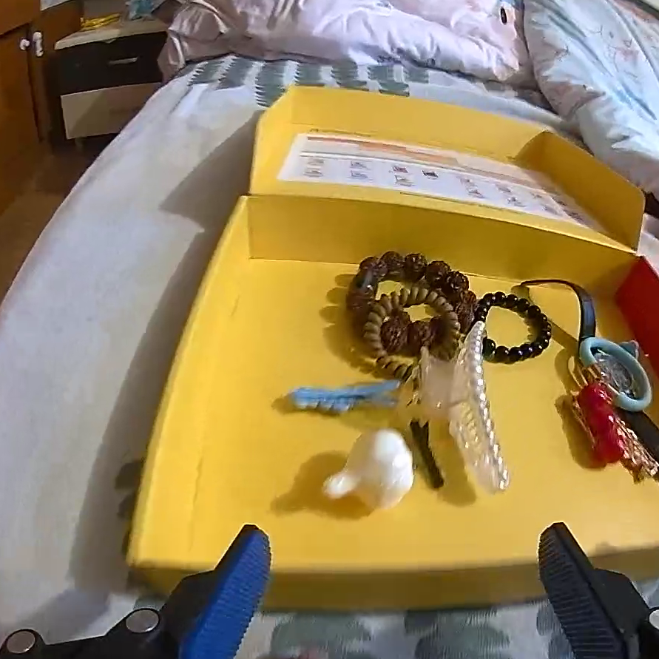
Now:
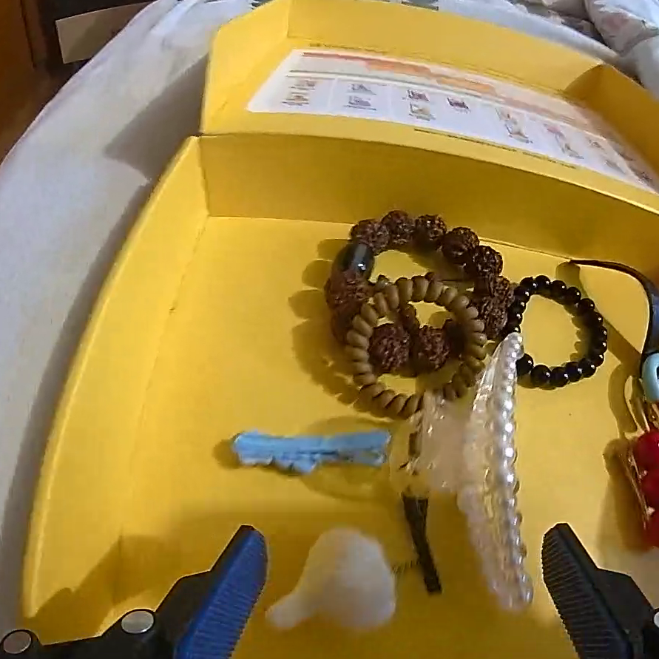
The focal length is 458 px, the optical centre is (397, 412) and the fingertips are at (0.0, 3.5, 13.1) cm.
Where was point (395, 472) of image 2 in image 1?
[404, 408]
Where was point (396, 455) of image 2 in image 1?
[403, 397]
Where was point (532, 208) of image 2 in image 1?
[489, 244]
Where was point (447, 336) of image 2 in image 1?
[433, 326]
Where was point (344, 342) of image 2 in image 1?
[362, 331]
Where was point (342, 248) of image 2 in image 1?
[355, 275]
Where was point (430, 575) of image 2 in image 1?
[434, 472]
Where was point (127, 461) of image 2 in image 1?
[209, 413]
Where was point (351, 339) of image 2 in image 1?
[368, 328]
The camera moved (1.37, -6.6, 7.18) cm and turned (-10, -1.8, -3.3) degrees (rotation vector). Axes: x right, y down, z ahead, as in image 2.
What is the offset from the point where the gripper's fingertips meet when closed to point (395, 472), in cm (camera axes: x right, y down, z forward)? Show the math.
Match in image 1: (404, 408)
Lens distortion: small
With the camera's turn undone = (404, 408) rotated by (10, 1.8, 3.3) degrees = (421, 328)
Disparity in y = 328 - 472 = -144 px
Pixels from centre = 328 - 412 = -84 px
Depth = (focal length · move down - pixels from centre · move ahead) / disparity = (458 · (-6.6) - (-84) · 7.18) / (-144) = (-3022.8 - (-603.12)) / (-144) = -2419.68 / (-144) = 16.8 cm
Right of the camera = (x - centre x) · depth / focal length = (395 - 397) · 16.8 / 458 = -0.1 cm
Down from the camera = (y - centre y) · depth / focal length = (472 - 412) · 16.8 / 458 = 2.2 cm
Offset = (right, down, depth) - fingertips = (-0.1, 2.2, 16.8) - (0.0, 3.5, 13.1) = (-0.1, -1.3, 3.7) cm
Would closing now pinch that exact spot? no
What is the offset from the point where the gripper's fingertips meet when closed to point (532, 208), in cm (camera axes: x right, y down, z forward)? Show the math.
Match in image 1: (489, 244)
Lens distortion: too large to triangulate
Estimated depth ≈ 23.1 cm
Right of the camera ≈ 7.6 cm
Down from the camera ≈ -11.5 cm
Offset = (right, down, depth) - fingertips = (7.6, -11.5, 23.1) - (0.0, 3.5, 13.1) = (7.6, -15.0, 10.0) cm
Would closing now pinch that exact spot? no
